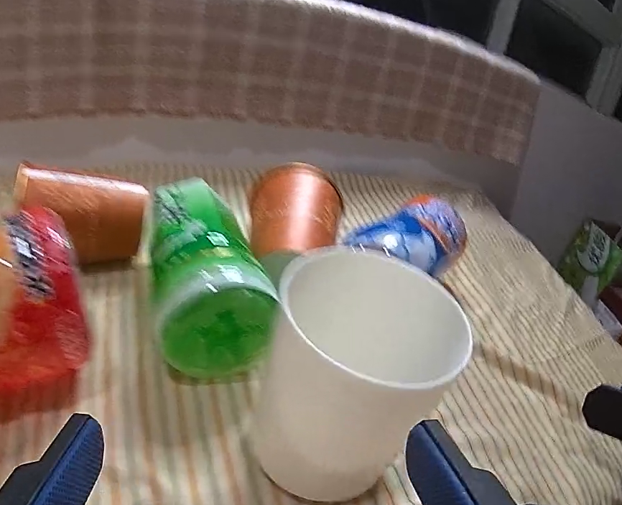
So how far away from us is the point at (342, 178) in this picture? 0.492 metres
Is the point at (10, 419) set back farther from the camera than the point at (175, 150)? no
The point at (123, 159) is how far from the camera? 0.400 metres
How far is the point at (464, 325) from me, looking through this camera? 0.162 metres
